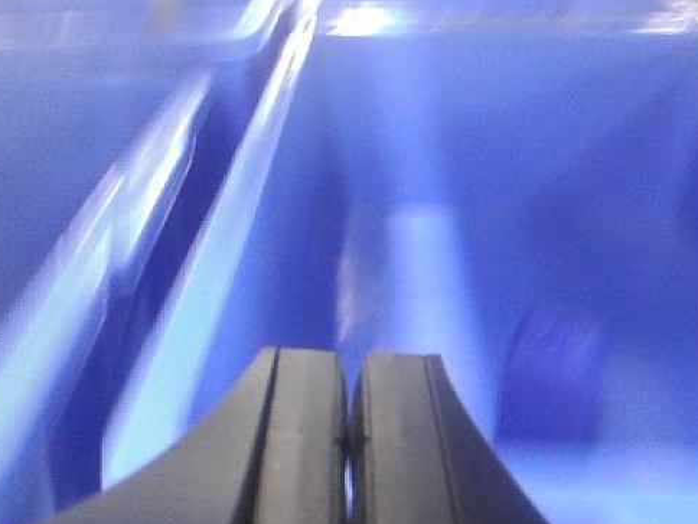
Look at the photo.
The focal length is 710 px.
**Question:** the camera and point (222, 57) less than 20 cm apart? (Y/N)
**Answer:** N.

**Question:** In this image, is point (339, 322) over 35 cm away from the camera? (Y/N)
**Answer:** Y.

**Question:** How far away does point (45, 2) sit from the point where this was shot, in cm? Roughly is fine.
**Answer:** Roughly 76 cm.

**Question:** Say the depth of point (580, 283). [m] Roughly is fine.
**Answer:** Roughly 0.54 m.

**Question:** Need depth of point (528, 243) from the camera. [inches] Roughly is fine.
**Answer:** Roughly 23 in.

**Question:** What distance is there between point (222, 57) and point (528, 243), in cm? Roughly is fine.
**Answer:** Roughly 29 cm.

